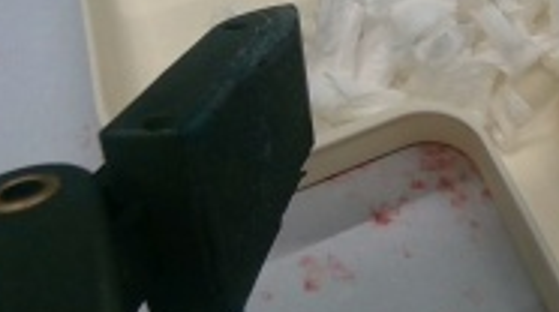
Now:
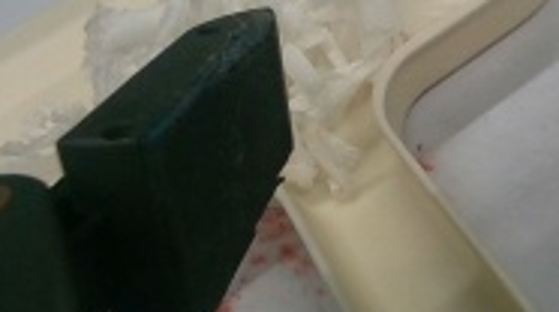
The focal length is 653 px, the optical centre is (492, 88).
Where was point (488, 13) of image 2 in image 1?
out of view
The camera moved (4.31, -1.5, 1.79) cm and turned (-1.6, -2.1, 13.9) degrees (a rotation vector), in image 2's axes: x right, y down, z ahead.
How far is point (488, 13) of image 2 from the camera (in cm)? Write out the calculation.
In image 1: out of view, so can't triangulate
Estimated depth ≈ 14.6 cm
